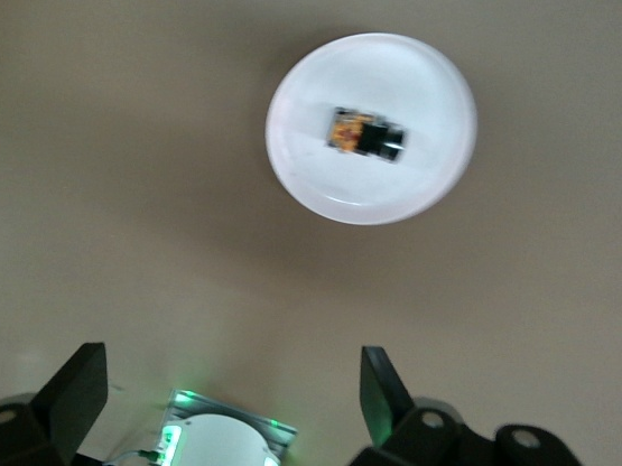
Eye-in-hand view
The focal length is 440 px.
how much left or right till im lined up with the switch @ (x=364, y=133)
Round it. 10 centimeters right to line up with the switch @ (x=364, y=133).
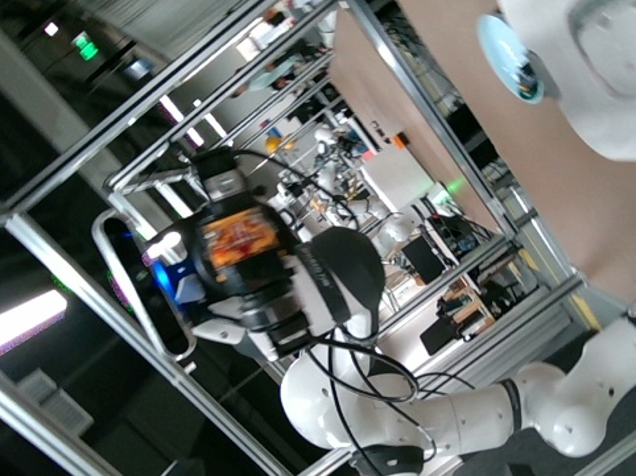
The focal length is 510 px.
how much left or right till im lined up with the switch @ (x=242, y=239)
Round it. 9 centimeters left to line up with the switch @ (x=242, y=239).
